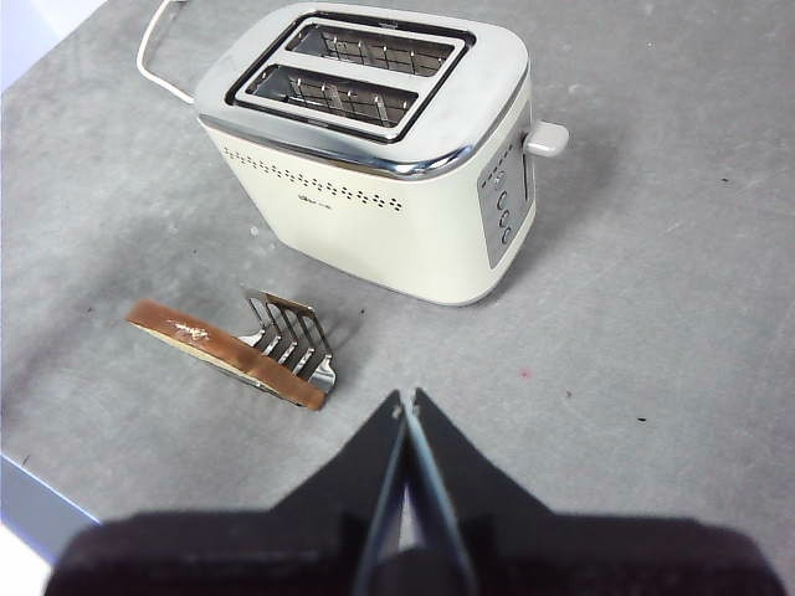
From the hand camera, give the lever located at (547, 139)'s vertical offset from the gripper centerline. (in millimetres)
Answer: 32 mm up in the tool frame.
Project the fingertip-to-bread located at (225, 349) vector onto the approach axis: how long is it (millimetres)?
Answer: 222 mm more.
if the hand moves 730 mm straight ahead, does it still fall short of the lever located at (547, 139)
Answer: no
To center the gripper on the bread located at (225, 349), go left or right?
Answer: left
Looking at the image, how far left or right of the fingertips is the lever located at (547, 139) (millimetres)?
Answer: Looks like 98 mm right.
